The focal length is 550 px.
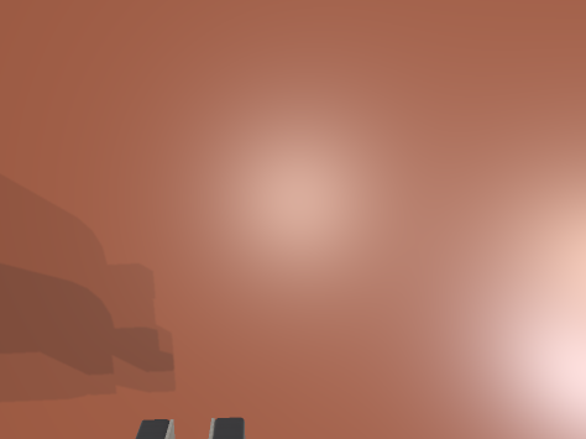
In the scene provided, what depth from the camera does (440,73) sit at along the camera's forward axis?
7.18 inches

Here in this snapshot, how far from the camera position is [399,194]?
0.188m

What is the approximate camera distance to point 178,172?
0.591ft

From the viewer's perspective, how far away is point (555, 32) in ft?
0.602

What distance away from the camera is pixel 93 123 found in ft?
0.574

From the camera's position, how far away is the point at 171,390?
19.3cm

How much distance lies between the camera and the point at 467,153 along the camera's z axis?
7.39 inches

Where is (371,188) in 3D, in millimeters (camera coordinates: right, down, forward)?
(26, -10, 187)

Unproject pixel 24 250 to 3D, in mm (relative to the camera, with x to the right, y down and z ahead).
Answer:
(-90, 10, 180)

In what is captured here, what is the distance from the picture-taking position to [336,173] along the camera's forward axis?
18.5 centimetres

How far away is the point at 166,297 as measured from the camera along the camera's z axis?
0.187 meters
